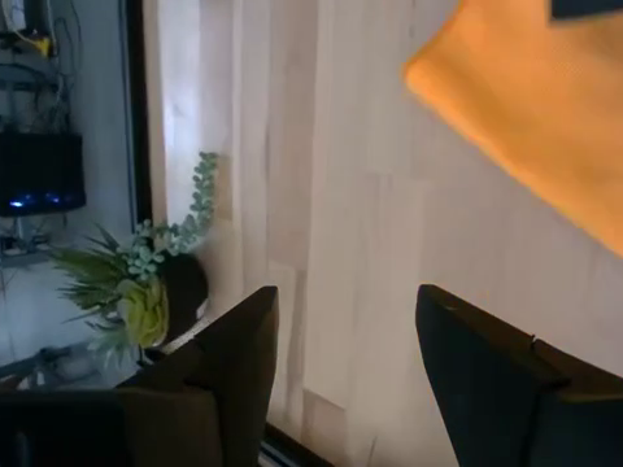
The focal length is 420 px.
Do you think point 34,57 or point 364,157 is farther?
point 34,57

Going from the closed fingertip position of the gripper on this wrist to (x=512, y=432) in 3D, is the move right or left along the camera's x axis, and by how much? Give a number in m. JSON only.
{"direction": "right", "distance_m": 0.022}

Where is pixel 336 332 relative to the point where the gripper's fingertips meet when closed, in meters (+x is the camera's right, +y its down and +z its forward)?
(0.011, 0.057, 0.217)

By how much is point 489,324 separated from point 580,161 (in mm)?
168

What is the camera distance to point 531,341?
0.074 metres

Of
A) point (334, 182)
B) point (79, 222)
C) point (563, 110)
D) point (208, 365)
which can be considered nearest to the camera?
point (208, 365)

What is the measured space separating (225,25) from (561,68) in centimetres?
26.8

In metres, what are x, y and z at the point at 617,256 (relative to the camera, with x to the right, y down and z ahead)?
(0.148, 0.011, 0.203)

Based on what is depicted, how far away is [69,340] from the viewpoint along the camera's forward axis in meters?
3.108

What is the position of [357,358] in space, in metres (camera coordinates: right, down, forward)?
(0.035, 0.095, 0.316)

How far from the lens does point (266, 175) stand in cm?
35.3

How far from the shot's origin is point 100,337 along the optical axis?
410 mm

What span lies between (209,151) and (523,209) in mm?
280

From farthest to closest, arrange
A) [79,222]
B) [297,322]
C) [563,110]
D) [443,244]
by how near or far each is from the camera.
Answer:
[79,222] > [297,322] > [443,244] > [563,110]

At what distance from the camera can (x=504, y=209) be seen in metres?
0.234

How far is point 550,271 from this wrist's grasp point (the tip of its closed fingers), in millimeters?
164

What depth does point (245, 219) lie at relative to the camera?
1.239 ft

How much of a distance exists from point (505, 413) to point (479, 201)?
19.4 centimetres

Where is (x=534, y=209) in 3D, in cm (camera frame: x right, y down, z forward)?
(11.9, -1.3, 22.5)

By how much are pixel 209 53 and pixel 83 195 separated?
2776 mm

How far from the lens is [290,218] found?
34.2cm

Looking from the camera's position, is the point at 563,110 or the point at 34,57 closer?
the point at 563,110

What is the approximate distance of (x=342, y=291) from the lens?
31.8cm

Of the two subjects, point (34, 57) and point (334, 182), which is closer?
point (334, 182)

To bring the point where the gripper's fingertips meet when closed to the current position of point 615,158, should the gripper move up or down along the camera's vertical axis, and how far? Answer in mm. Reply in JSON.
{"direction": "up", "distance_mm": 55}

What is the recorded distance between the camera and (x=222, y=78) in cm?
37.2

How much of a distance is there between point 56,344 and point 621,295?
12.585ft
